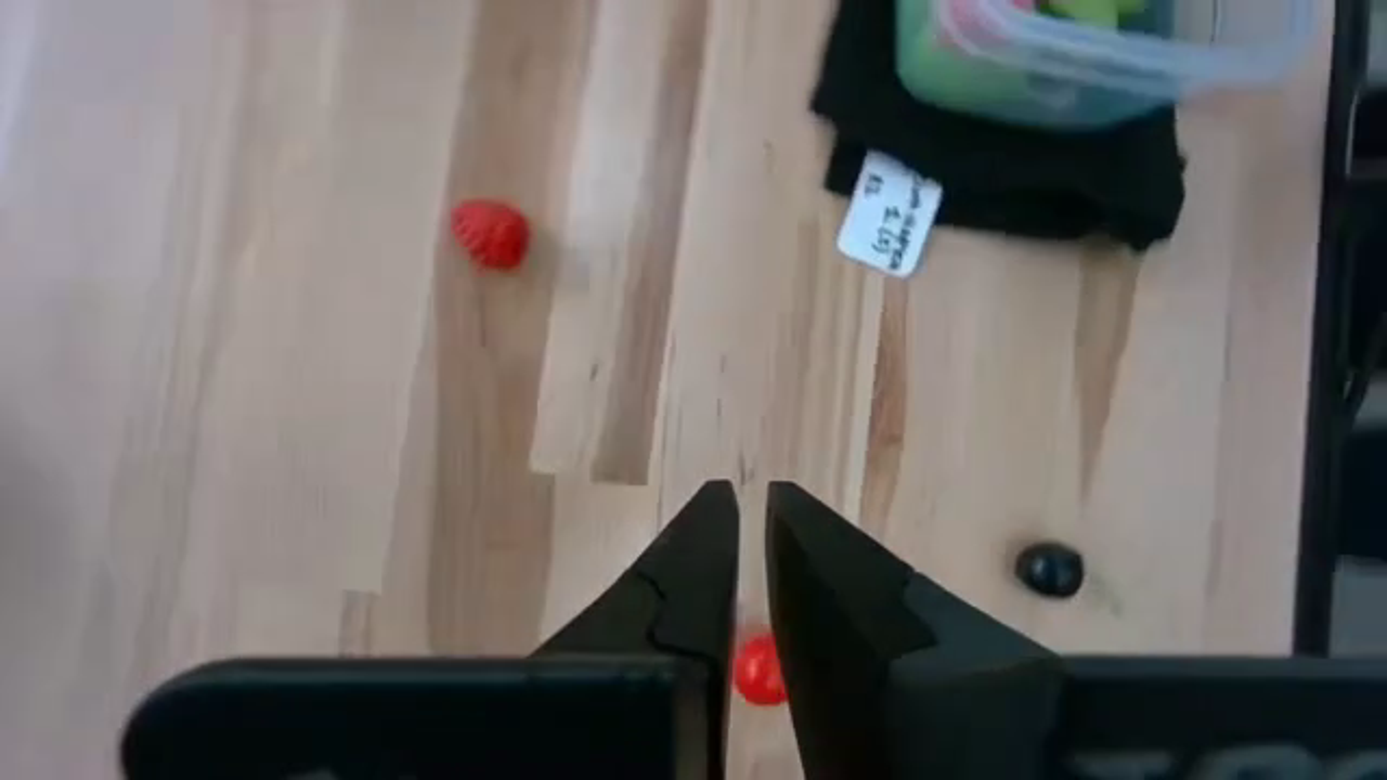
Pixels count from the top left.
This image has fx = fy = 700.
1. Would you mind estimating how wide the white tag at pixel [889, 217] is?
3.7cm wide.
